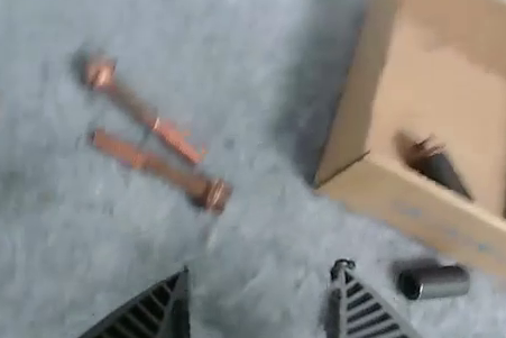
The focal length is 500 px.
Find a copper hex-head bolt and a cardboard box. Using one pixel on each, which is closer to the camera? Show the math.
Copper hex-head bolt: at (211, 193), depth ≈ 25.2 cm
Cardboard box: at (456, 64), depth ≈ 34.7 cm
Depths: 25.2 < 34.7
Closer: copper hex-head bolt
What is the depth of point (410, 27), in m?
0.344
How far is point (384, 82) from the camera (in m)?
0.258
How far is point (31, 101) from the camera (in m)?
0.255
